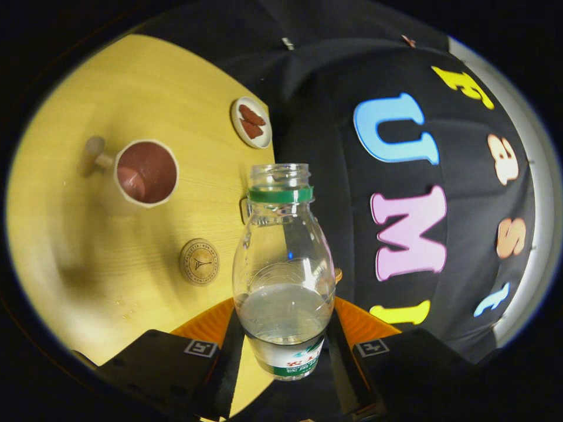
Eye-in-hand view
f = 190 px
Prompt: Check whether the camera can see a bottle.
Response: Yes.

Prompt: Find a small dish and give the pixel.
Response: (251, 122)

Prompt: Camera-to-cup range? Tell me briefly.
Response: It's about 196mm away.

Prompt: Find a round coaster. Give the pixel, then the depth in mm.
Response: (198, 261), 301mm

